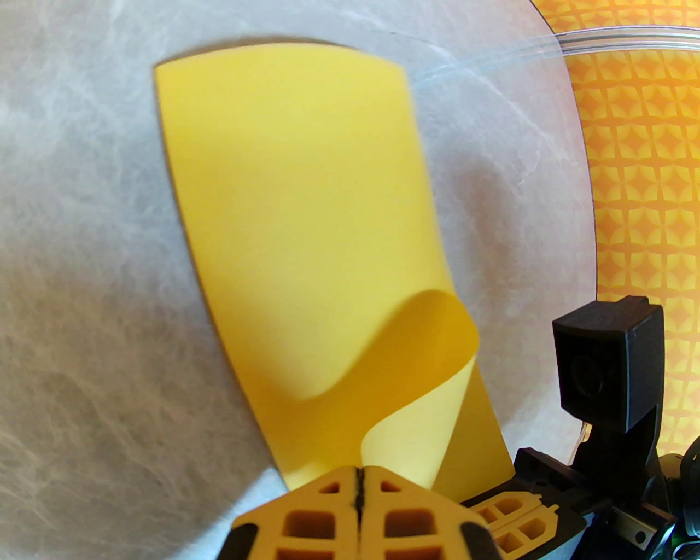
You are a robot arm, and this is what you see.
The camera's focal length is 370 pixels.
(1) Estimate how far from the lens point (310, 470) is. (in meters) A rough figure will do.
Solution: 0.10 m
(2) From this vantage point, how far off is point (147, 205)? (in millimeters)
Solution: 71 mm
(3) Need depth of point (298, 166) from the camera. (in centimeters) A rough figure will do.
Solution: 10 cm
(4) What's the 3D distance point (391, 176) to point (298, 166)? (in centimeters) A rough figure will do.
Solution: 4 cm
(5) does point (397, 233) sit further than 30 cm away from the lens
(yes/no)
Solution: No
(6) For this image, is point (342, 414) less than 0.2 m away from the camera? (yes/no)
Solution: Yes
